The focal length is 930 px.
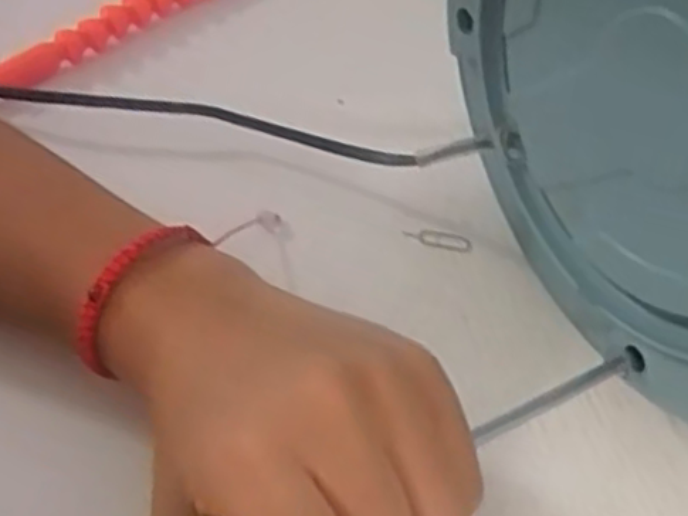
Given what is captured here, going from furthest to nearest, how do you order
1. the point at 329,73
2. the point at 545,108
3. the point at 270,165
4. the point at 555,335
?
the point at 329,73 → the point at 270,165 → the point at 555,335 → the point at 545,108

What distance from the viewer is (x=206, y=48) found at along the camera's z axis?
46.3 cm

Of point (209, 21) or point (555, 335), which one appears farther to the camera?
point (209, 21)

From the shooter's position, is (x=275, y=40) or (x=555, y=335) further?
(x=275, y=40)

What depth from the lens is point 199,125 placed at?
1.381 ft

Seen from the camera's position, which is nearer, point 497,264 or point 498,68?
point 498,68

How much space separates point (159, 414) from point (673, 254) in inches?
6.49

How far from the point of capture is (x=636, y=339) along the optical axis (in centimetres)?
31.9

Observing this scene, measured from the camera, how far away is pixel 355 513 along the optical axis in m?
0.237

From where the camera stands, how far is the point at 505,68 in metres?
0.331

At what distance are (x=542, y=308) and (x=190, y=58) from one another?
21.2cm

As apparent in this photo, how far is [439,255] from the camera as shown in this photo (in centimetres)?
39.7

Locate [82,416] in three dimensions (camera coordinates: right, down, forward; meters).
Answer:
(-0.097, 0.059, 0.350)

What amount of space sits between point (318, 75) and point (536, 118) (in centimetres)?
15.9

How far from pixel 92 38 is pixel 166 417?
0.243 meters

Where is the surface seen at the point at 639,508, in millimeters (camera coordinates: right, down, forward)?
(107, 90, 332)

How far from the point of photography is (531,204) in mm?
348

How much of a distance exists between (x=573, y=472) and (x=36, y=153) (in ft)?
0.778

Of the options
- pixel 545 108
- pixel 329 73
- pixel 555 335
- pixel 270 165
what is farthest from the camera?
pixel 329 73

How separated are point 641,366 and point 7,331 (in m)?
0.241

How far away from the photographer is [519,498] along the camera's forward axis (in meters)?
0.329

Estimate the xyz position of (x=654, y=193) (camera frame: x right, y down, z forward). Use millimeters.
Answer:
(96, -20, 284)

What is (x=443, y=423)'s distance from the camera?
26.8cm
